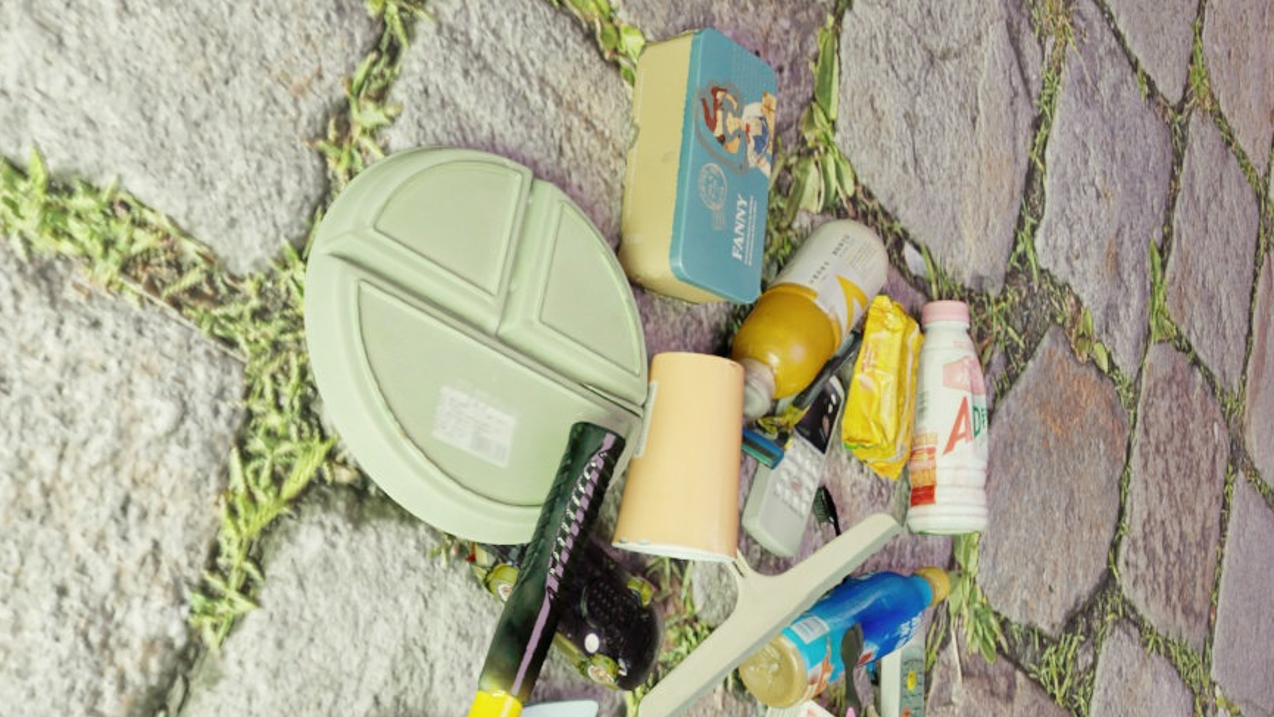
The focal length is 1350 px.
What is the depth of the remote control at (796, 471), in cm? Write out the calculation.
Edges: (836, 378), (780, 557)
Physical span parallel to the image plane ≈ 14.1 cm
Span in pixels = √((836 - 780)² + (557 - 378)²) = 188 px
Distance = focal length · physical span / span in pixels = 1350 · 14.1 / 188 = 101.2 cm
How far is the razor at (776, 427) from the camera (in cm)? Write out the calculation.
Edges: (860, 330), (764, 465)
Physical span parallel to the image plane ≈ 12.2 cm
Span in pixels = √((860 - 764)² + (465 - 330)²) = 166 px
Distance = focal length · physical span / span in pixels = 1350 · 12.2 / 166 = 99.2 cm
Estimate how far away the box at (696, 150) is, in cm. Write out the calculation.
Edges: (714, 29), (686, 300)
Physical span parallel to the image plane ≈ 18.1 cm
Span in pixels = √((714 - 686)² + (300 - 29)²) = 272 px
Distance = focal length · physical span / span in pixels = 1350 · 18.1 / 272 = 89.8 cm
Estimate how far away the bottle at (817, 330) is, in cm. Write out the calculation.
Edges: (881, 240), (743, 416)
Physical span parallel to the image plane ≈ 16.2 cm
Span in pixels = √((881 - 743)² + (416 - 240)²) = 224 px
Distance = focal length · physical span / span in pixels = 1350 · 16.2 / 224 = 97.6 cm
